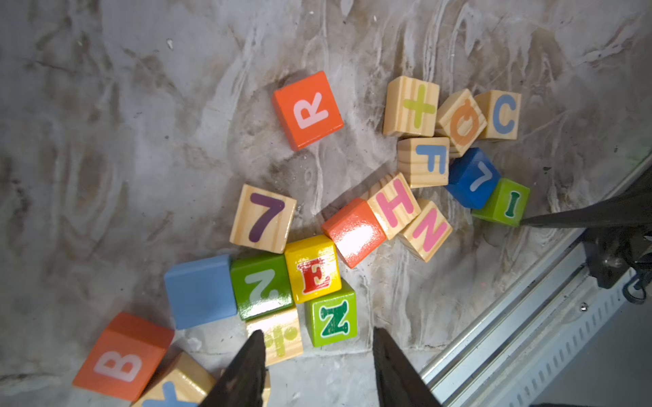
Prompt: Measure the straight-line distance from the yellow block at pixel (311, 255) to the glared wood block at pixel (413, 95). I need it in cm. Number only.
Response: 10.8

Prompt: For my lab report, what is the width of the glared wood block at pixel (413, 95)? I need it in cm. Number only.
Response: 3.2

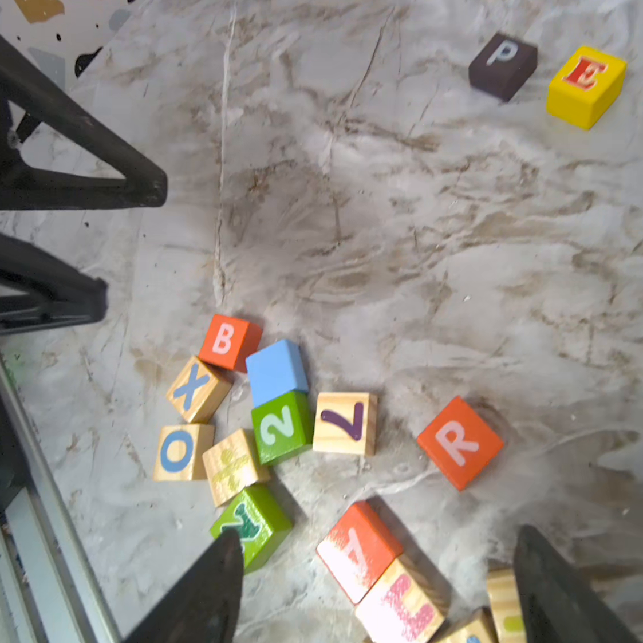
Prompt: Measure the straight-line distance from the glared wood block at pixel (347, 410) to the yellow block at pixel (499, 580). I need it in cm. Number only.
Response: 9.7

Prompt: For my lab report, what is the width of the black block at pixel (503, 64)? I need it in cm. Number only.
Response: 3.4

